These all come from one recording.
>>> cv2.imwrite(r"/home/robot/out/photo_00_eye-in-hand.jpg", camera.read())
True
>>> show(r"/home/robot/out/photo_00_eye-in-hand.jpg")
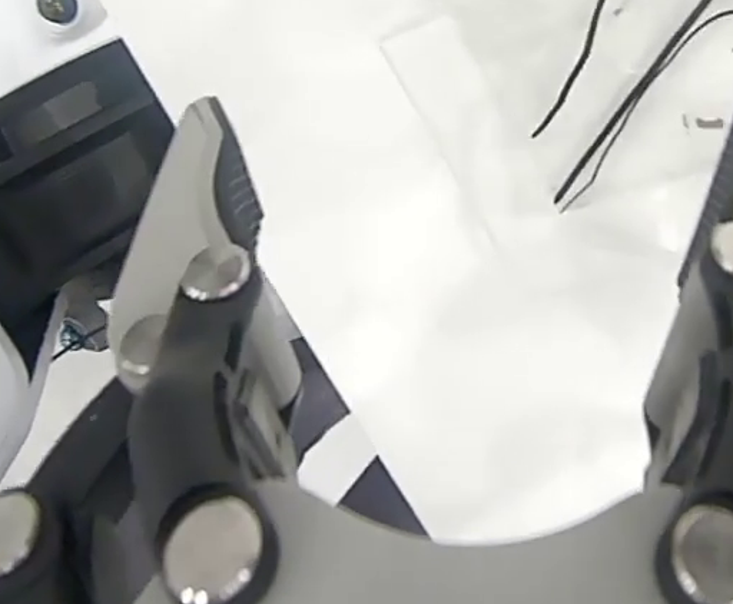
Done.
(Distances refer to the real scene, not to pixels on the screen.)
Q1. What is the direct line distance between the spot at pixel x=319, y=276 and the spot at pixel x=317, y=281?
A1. 0.3 cm

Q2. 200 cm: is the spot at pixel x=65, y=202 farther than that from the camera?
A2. no

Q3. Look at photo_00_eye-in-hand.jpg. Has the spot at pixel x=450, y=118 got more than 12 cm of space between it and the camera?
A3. yes

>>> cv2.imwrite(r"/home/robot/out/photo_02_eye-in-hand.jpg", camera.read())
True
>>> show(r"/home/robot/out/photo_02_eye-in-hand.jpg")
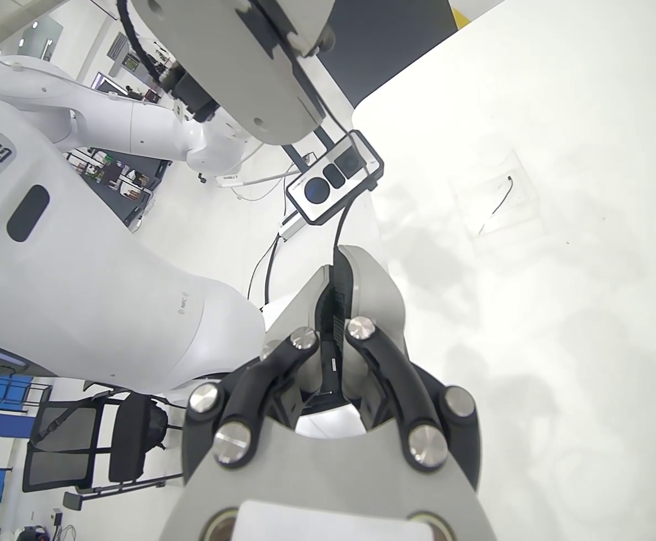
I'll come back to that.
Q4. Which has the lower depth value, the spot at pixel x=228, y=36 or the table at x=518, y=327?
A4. the spot at pixel x=228, y=36

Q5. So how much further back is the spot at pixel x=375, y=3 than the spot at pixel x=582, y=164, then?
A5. 97.2 cm

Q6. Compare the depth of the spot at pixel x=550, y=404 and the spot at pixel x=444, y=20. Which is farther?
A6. the spot at pixel x=444, y=20

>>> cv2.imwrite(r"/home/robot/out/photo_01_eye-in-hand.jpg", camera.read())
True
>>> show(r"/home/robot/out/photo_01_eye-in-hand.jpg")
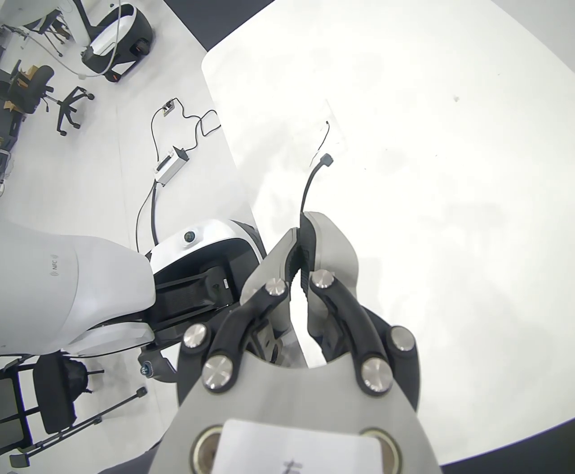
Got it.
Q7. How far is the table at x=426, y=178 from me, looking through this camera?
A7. 33.9 cm

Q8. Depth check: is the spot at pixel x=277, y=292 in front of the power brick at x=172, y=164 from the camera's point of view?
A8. yes

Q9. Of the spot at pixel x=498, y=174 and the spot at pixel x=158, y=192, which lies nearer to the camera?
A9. the spot at pixel x=498, y=174

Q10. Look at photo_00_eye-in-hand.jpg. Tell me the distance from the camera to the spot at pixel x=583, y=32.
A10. 18.7 cm

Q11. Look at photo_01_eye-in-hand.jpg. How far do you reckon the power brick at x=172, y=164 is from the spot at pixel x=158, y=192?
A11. 25.2 cm

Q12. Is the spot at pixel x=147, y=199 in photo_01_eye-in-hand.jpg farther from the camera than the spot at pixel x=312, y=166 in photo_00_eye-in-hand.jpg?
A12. yes

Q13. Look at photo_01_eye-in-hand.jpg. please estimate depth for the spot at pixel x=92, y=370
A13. 151.6 cm

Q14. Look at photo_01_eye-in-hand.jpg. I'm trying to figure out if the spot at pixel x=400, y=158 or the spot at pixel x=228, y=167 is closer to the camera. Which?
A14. the spot at pixel x=400, y=158

